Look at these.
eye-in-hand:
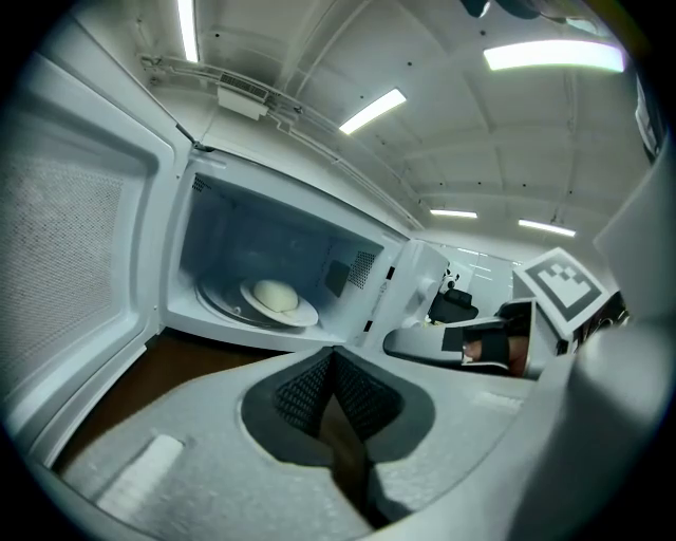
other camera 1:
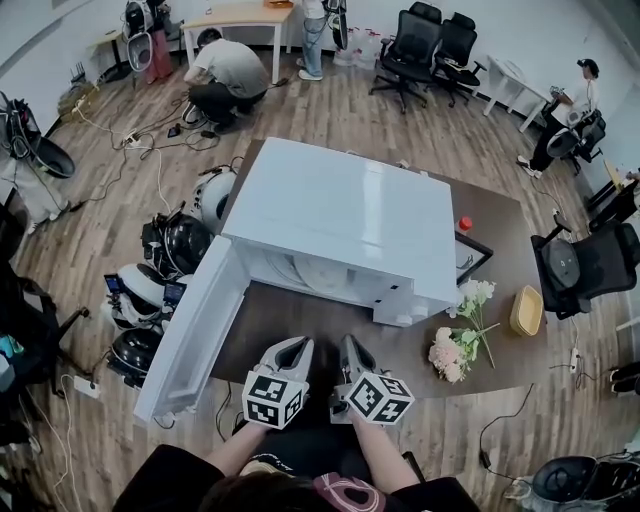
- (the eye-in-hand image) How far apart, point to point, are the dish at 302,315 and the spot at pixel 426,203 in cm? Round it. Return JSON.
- {"result_cm": 527}
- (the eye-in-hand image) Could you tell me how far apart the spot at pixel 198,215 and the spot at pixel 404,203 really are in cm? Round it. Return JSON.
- {"result_cm": 476}
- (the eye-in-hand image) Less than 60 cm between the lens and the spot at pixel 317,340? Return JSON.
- {"result": true}
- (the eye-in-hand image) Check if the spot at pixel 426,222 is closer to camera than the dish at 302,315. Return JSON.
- {"result": false}
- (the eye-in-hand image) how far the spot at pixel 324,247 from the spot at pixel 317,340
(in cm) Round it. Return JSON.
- {"result_cm": 30}
